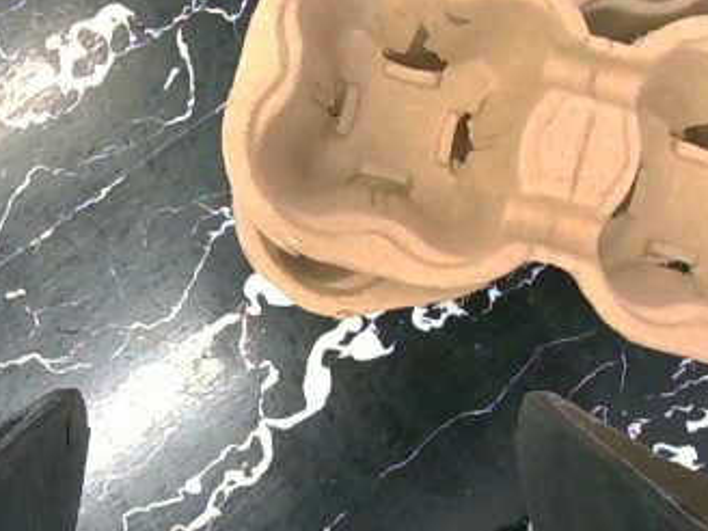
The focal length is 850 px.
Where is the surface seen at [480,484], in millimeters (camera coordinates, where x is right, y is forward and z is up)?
(56, 376, -98)

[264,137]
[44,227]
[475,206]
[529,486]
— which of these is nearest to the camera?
[529,486]

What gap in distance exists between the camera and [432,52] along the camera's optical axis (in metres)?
0.292

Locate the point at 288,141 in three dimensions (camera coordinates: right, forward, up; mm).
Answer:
(-21, 271, 39)

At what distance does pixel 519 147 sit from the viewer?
264mm

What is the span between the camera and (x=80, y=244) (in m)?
0.361

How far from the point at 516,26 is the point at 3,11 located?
8.65 inches

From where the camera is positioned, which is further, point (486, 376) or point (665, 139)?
point (486, 376)

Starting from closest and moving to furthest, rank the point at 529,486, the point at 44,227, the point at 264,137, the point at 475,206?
the point at 529,486, the point at 264,137, the point at 475,206, the point at 44,227

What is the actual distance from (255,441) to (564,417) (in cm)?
25.8

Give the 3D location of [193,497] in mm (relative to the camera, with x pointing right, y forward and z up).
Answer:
(-71, 367, -103)

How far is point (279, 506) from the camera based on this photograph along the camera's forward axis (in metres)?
0.370

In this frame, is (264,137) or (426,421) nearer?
(264,137)

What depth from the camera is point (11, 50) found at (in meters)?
0.357

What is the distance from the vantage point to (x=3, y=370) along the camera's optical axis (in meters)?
0.360

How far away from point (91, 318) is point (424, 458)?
158mm

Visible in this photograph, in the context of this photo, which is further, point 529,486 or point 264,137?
point 264,137

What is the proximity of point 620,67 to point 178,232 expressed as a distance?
0.626ft

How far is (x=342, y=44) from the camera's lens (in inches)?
11.56

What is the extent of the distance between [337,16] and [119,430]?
0.200 meters

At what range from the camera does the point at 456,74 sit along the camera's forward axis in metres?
0.300

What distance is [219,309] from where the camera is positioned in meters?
0.366

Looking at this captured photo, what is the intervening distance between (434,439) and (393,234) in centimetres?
14.5
